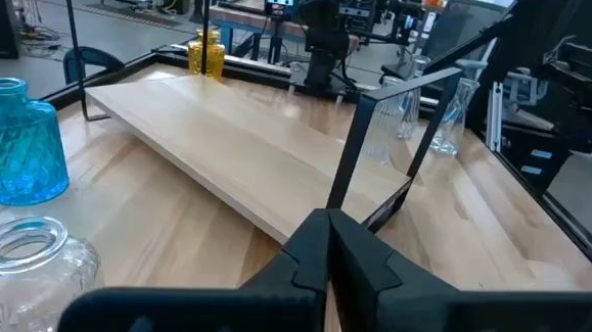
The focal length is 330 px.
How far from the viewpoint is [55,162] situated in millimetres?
321

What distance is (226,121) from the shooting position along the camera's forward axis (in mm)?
444

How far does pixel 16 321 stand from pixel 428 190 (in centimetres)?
45.4

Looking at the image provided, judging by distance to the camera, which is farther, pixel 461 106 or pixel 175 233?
pixel 461 106

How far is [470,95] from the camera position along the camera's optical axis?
0.56 m

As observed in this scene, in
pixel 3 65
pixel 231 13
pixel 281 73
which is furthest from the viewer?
pixel 3 65

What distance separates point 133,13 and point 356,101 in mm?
5250

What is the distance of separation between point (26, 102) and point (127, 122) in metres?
0.11

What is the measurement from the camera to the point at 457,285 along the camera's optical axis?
32.3 centimetres

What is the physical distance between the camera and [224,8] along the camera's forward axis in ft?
5.60

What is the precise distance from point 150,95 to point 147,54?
1.009ft

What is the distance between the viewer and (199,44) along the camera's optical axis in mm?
625

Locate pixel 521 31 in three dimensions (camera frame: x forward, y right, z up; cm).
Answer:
(64.1, 44.7, 26.7)

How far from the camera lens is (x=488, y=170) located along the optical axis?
56.8cm

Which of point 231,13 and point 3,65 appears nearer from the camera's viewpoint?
point 231,13

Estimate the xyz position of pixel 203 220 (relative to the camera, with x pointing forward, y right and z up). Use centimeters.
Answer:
(34.0, -9.4, -5.5)

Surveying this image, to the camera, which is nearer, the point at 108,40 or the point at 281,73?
the point at 281,73

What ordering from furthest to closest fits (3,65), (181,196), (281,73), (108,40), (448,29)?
(108,40), (3,65), (448,29), (281,73), (181,196)

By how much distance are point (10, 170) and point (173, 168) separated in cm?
15.4

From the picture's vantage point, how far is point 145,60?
69.6 centimetres

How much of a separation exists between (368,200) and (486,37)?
533mm

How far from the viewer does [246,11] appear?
174.9 cm

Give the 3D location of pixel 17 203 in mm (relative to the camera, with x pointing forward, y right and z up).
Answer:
(308, -258, -35)
